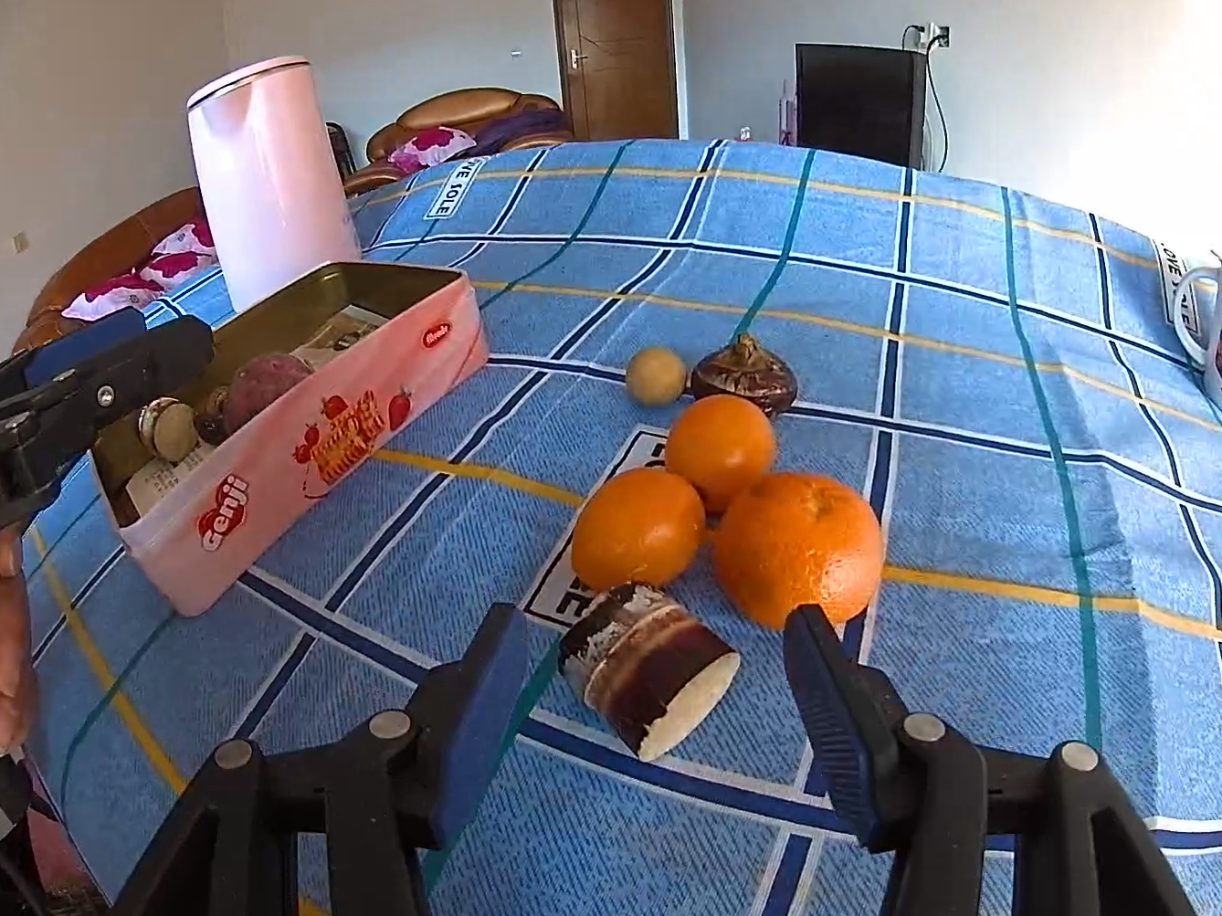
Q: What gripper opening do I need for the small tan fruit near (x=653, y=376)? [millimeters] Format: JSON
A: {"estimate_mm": 25}
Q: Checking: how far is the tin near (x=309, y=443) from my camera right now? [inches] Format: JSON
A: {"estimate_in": 7.6}
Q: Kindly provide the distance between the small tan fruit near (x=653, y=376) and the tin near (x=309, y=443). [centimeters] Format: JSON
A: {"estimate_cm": 14.3}
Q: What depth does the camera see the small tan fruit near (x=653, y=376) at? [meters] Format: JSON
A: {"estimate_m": 0.225}
